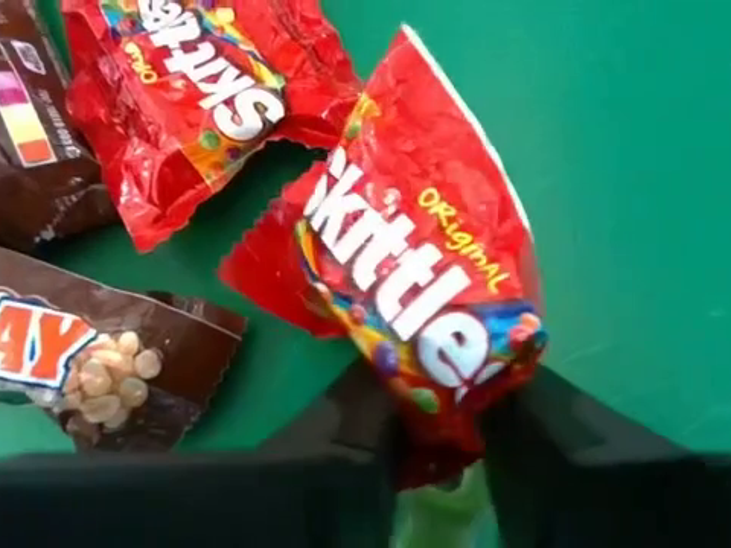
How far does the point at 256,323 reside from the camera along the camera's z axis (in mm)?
121

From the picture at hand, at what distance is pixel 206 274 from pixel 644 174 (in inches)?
4.48

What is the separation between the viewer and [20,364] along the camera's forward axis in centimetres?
10.3

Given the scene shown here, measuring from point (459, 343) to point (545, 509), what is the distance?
0.03 m

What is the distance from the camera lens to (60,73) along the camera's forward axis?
0.12 meters

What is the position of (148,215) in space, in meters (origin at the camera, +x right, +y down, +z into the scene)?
(-0.045, -0.012, 0.103)

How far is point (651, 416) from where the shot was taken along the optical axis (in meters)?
0.11

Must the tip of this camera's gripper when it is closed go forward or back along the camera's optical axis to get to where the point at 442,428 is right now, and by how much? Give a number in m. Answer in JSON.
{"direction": "back", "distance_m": 0.034}

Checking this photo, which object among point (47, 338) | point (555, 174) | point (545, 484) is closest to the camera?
point (545, 484)

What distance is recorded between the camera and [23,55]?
116 mm

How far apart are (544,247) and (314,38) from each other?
0.08 meters

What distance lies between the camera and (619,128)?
0.12 m

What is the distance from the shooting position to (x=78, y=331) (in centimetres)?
10.4

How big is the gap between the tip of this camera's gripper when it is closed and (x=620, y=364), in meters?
0.04

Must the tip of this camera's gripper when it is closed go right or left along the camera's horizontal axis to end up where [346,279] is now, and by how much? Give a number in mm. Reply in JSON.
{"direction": "left", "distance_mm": 18}

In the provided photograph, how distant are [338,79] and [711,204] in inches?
3.87

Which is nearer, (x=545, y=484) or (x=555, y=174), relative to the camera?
(x=545, y=484)

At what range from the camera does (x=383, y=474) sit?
70 mm

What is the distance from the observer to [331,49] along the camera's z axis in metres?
0.12

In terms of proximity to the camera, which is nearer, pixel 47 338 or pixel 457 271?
pixel 457 271

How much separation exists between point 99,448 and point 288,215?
0.07 meters

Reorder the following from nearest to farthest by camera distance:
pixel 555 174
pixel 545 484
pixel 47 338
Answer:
pixel 545 484
pixel 47 338
pixel 555 174

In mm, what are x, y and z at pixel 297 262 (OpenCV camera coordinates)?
(-12, -2, 87)

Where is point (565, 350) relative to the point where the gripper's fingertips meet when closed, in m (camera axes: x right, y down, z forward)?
(0.032, 0.000, 0.006)

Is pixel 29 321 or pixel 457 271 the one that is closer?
pixel 457 271

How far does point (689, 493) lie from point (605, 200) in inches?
3.75

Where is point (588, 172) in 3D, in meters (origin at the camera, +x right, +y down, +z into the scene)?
(0.057, -0.026, 0.123)
